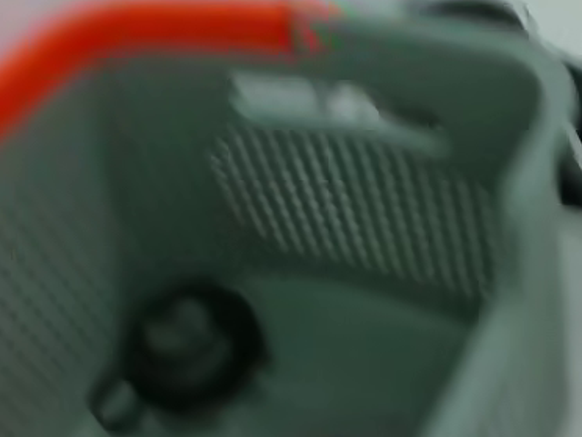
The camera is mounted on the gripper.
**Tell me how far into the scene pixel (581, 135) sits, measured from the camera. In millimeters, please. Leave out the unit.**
447

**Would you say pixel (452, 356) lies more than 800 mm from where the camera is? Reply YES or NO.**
NO

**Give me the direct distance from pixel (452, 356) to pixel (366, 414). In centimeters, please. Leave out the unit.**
5.2

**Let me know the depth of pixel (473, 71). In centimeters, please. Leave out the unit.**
35.0

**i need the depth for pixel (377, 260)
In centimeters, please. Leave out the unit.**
48.2

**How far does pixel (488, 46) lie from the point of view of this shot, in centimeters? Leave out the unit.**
33.9

